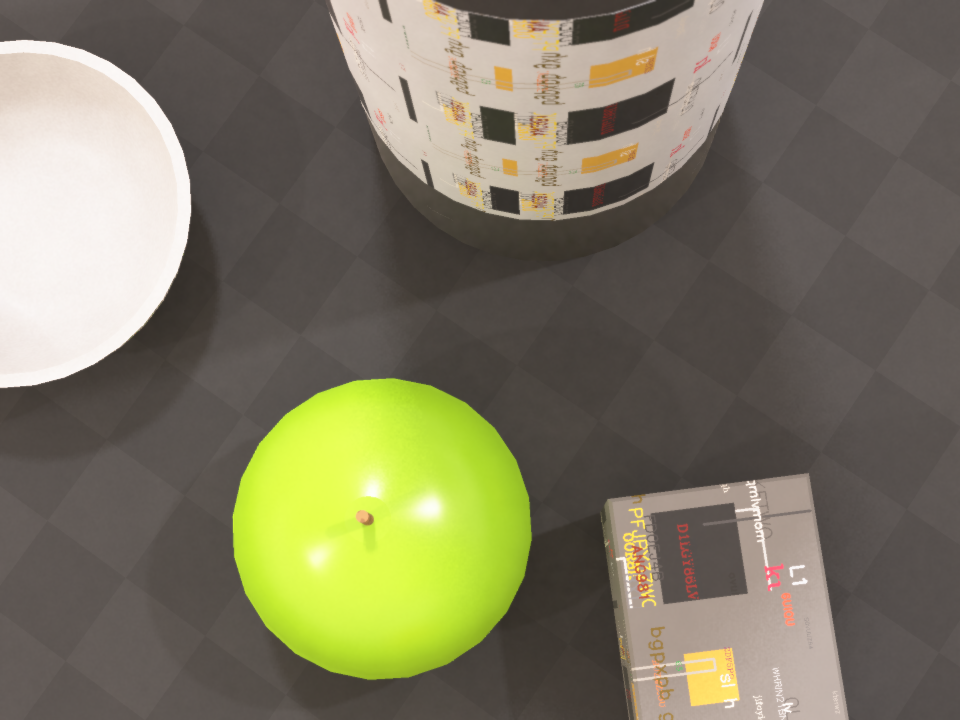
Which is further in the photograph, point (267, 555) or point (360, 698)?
point (360, 698)

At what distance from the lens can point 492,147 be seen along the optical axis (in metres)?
0.29

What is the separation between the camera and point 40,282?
14.82 inches

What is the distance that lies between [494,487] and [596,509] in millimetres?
54

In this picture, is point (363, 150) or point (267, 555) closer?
point (267, 555)

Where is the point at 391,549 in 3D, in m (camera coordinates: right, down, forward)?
(-0.018, 0.038, 0.307)

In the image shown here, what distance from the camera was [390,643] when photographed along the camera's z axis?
12.32 inches

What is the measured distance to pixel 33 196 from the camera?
0.38 meters

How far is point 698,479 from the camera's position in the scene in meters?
0.37

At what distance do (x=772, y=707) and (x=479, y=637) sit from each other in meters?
0.06

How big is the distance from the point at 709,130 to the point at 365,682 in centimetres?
15.0

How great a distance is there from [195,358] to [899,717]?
18.8 centimetres

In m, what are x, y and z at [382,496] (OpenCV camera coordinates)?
(-0.020, 0.027, 0.308)

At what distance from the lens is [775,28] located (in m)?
0.38

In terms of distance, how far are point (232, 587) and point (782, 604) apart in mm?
131

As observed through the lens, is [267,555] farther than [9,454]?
No

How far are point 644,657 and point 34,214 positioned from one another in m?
0.18

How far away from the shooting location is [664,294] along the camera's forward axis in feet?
1.23

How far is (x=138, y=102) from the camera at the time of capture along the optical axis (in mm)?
357

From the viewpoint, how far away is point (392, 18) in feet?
0.79

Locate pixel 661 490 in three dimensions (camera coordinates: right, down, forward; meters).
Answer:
(0.043, 0.031, 0.366)
